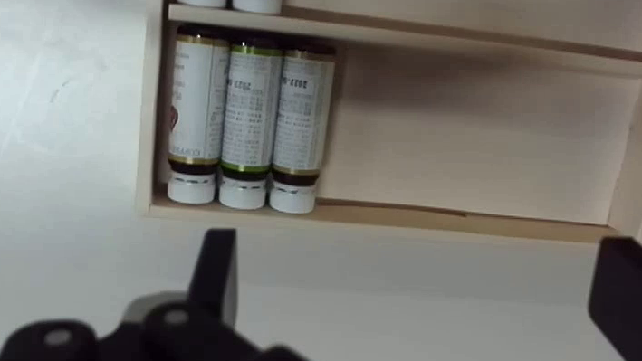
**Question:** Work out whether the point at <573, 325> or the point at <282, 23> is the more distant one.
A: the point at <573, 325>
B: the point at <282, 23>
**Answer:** A

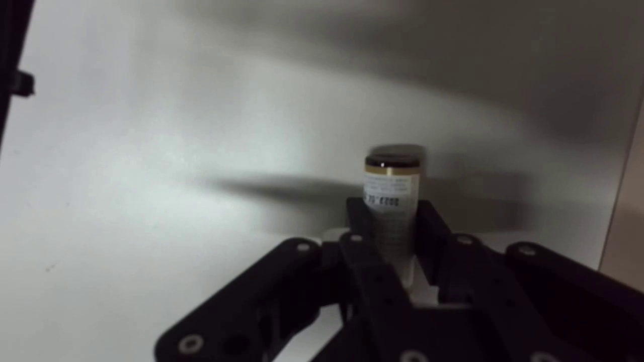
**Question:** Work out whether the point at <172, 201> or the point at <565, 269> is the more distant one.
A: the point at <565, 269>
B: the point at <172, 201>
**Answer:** B

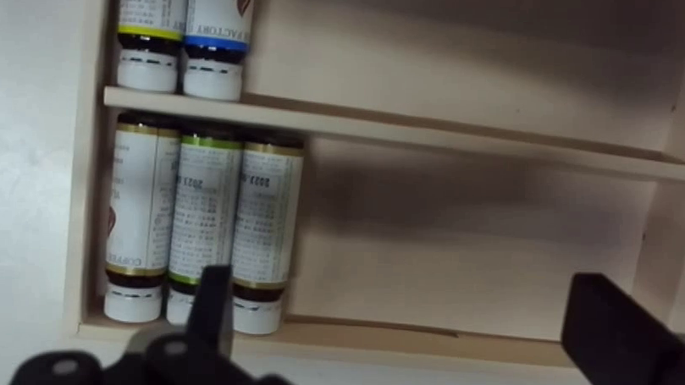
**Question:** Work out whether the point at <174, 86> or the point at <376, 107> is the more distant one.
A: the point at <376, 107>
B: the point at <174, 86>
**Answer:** A

